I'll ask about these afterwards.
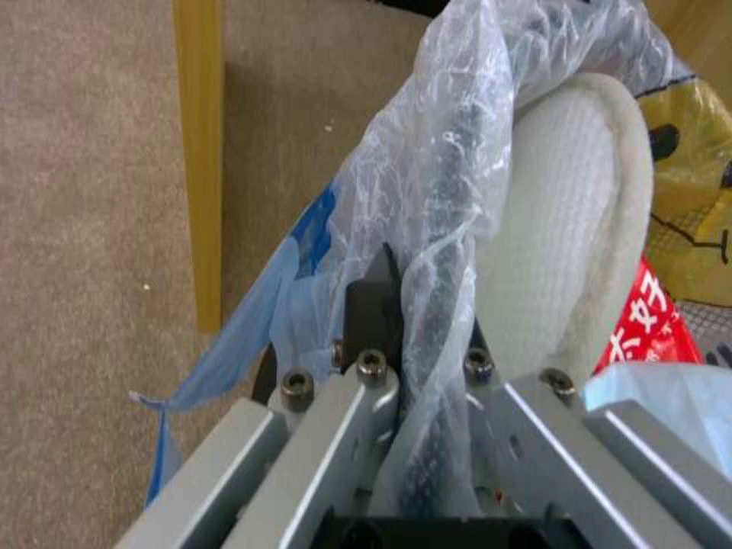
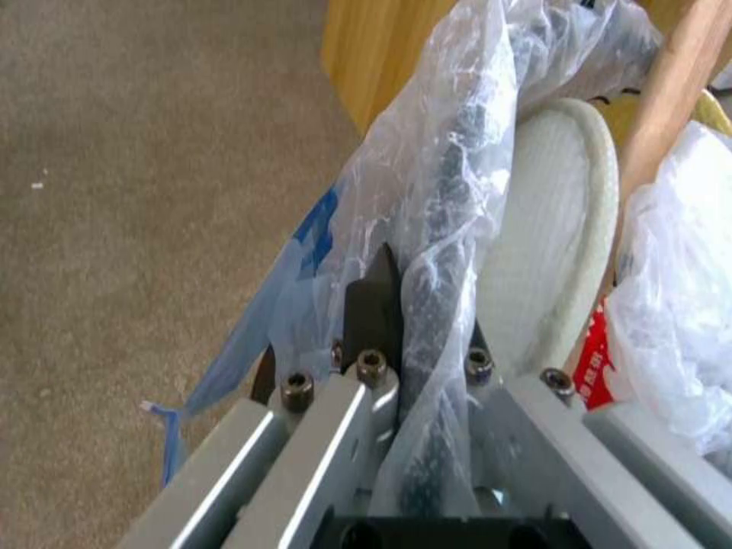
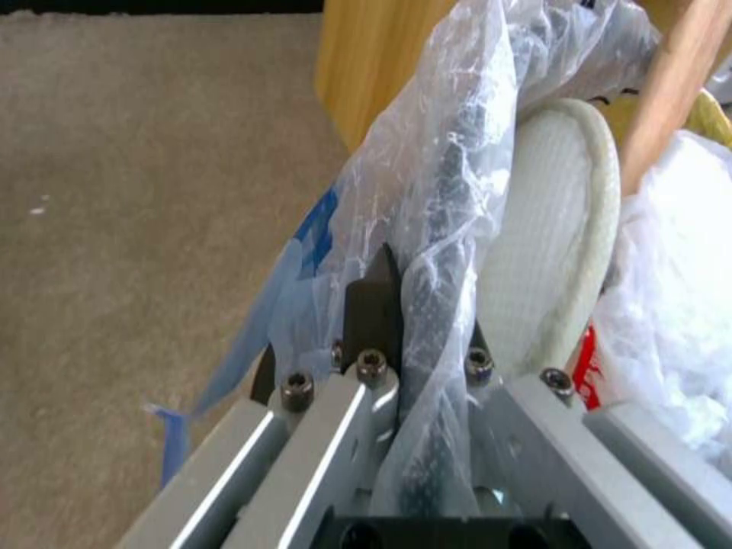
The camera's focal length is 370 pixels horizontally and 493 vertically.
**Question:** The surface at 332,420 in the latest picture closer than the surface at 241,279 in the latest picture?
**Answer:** yes

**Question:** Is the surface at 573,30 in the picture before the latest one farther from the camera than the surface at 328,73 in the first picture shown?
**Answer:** no

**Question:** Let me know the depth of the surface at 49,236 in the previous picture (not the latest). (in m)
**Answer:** approximately 0.436 m

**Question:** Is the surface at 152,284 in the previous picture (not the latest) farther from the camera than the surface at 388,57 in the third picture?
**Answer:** no

